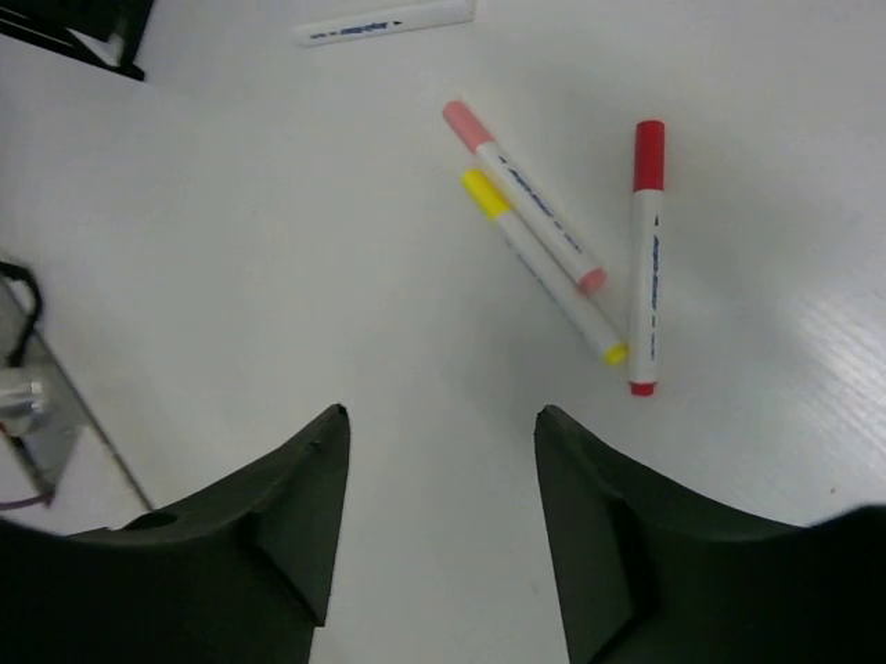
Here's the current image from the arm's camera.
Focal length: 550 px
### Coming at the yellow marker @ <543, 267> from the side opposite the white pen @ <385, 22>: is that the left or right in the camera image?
right

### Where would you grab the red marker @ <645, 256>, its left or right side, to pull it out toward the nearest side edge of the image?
right

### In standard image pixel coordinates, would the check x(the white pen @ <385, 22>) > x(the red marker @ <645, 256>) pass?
no

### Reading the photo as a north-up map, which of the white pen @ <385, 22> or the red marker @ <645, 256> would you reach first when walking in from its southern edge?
the red marker

